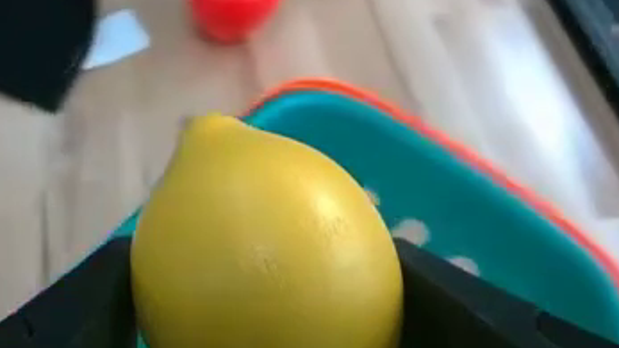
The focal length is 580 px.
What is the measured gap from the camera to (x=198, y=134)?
97mm

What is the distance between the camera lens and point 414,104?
37.6 centimetres

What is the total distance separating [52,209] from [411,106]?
0.222 meters

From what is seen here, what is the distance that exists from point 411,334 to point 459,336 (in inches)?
0.55

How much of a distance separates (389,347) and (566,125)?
0.344 meters

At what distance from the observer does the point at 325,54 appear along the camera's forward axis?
0.381m

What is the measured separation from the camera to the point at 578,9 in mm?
435

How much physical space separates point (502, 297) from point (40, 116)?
0.954ft

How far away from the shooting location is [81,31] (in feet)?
1.095

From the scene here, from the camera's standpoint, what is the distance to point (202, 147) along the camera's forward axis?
94mm

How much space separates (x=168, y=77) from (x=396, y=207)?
0.160 meters

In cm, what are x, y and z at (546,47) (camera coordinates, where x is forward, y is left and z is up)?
(42.9, -16.1, 8.8)

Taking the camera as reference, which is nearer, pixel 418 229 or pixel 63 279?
pixel 63 279

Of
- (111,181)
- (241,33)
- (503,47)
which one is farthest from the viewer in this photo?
(503,47)

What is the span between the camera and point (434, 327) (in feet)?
0.294

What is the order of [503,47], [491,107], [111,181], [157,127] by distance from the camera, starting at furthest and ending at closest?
1. [503,47]
2. [491,107]
3. [157,127]
4. [111,181]

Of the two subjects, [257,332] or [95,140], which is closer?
[257,332]

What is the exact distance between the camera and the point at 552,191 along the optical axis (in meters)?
0.365

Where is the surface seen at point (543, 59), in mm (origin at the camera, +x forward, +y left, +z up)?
(422, -156, 78)

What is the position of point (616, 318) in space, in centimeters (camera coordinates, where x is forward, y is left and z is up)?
(22.1, -10.5, -5.0)

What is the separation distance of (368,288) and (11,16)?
0.317 metres

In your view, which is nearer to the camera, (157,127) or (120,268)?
(120,268)

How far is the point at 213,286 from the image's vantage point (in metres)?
0.081
